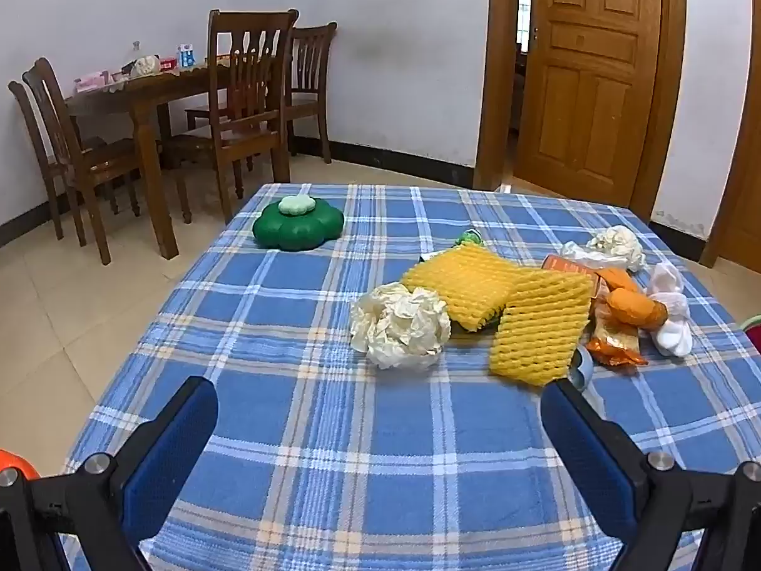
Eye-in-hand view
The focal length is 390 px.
What's the range from the camera to the green flower-shaped box? Report lengths in metres. No need to be exact. Number only.
0.37
Could you tell me how far apart the blue plaid tablecloth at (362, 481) and the crumpled white paper ball at (400, 325) really are? Report lengths in metres. No need to be exact. Number only.
0.10
Camera-to-crumpled white paper ball range? Report lengths in metres. No need to be exact. Number only.
0.23
I'm curious how long the green flower-shaped box is. Report lengths in metres. No need to be exact. Number only.
0.09
How much distance separates the camera from the blue plaid tablecloth? Report lengths in metres. No need to be exact. Number only.
0.18
